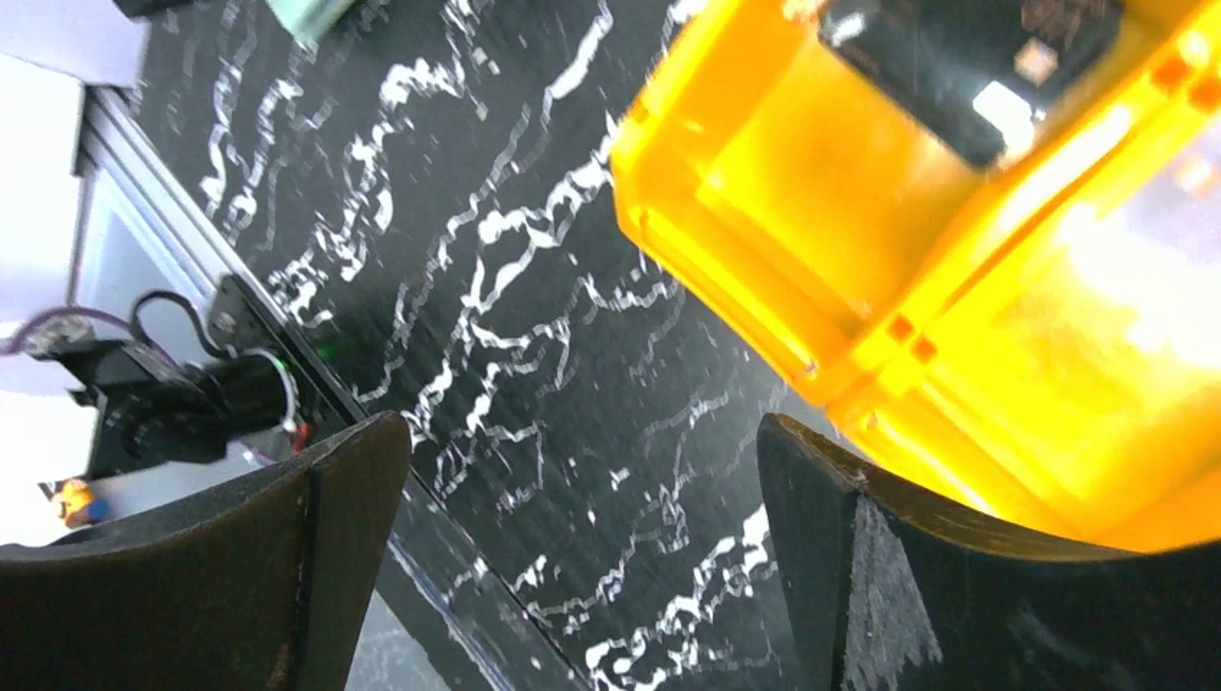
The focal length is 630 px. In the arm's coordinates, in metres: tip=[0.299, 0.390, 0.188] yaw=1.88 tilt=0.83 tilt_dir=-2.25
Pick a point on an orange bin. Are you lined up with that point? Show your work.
Orange bin: pixel (917, 176)
Spot straight below the gripper: (747, 340)
Gap right in the image ≈ 0.055 m
Gap up in the image ≈ 0.066 m
Image right, in the arm's axes = (cos(yaw), sin(yaw)) = (cos(1.88), sin(1.88)) = (-0.304, 0.953)
Image up, in the arm's axes = (-sin(yaw), cos(yaw)) = (-0.953, -0.304)
Move = gap right × image right + gap up × image up = 0.055 × (-0.304, 0.953) + 0.066 × (-0.953, -0.304) = (-0.080, 0.032) m
New position = tip + move = (0.299, 0.390) + (-0.080, 0.032) = (0.219, 0.422) m
Distance to move = √((-0.080)² + 0.032²) = 0.086 m
Lined up (within 0.02 m)? 0.086 ≥ 0.02, so no
